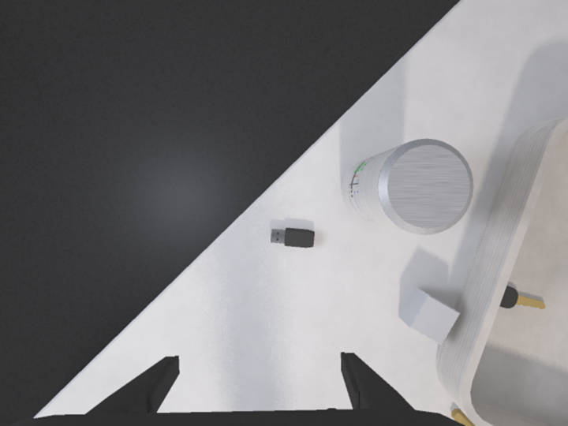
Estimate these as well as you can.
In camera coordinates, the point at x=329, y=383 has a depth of 36.2 centimetres.
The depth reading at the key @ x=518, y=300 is 35.6 centimetres.
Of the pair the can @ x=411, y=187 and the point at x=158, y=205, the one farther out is the point at x=158, y=205.
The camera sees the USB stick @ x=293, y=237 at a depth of 34.8 centimetres.
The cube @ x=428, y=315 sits 33.1 centimetres from the camera.
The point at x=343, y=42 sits 106.2 centimetres from the camera.
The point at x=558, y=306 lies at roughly 36.0 centimetres from the camera.
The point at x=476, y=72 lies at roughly 35.3 centimetres from the camera.
